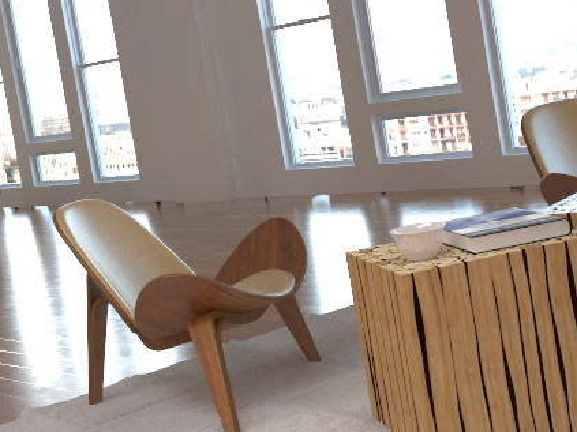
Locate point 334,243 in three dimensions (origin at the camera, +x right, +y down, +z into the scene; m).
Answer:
(0.26, 0.15, 7.01)

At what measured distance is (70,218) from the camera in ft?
13.6

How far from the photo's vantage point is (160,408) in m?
4.15

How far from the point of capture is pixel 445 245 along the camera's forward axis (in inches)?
136

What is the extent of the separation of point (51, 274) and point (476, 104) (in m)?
3.02

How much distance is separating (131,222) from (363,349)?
1.15 meters

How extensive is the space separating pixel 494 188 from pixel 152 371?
399 centimetres

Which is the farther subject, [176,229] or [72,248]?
[176,229]

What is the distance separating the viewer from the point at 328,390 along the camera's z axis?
13.3 feet

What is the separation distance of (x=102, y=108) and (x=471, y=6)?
14.5 ft

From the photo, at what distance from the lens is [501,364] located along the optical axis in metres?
3.25

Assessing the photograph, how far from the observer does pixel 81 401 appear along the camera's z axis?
442 cm

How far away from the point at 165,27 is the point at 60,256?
8.63 feet

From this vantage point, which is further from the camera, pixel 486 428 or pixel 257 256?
pixel 257 256

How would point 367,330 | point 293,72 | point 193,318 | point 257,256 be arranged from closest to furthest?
point 367,330, point 193,318, point 257,256, point 293,72

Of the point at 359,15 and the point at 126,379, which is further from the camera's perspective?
the point at 359,15

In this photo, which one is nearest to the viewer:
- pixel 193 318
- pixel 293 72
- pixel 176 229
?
pixel 193 318

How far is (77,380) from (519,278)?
2137 mm

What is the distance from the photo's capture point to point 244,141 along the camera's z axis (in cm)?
987

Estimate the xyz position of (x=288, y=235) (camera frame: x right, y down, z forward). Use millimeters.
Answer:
(-2, 68, 4390)

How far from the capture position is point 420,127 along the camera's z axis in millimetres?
8647

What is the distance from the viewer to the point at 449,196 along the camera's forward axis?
26.6 feet

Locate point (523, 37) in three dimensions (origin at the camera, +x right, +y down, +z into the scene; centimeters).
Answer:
(150, -115, 789)
